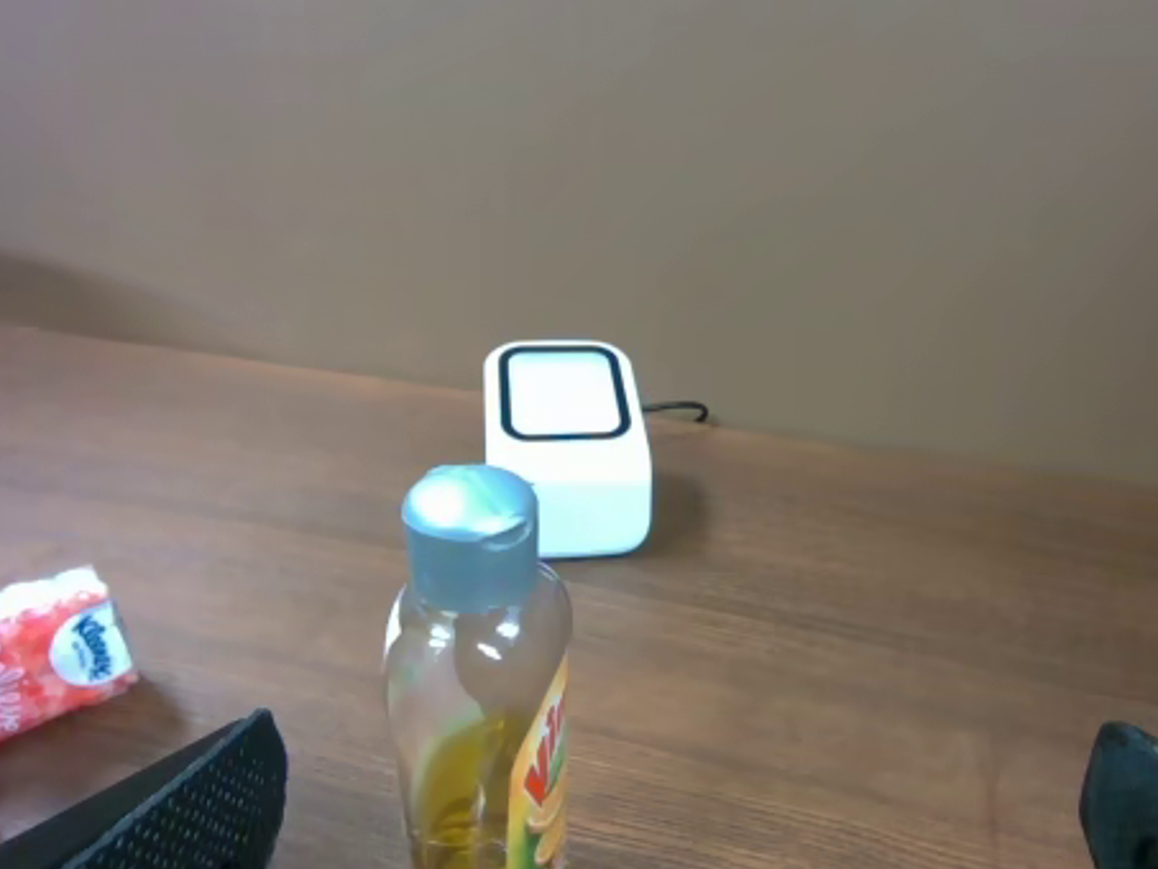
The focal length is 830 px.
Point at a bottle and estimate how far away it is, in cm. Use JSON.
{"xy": [484, 691], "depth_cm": 19.5}
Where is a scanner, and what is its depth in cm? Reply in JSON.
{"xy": [568, 446], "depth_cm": 45.2}
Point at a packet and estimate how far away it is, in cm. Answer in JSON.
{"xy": [29, 663], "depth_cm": 31.3}
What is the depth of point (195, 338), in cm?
72.5
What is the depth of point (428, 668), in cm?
19.6
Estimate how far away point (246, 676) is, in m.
0.362
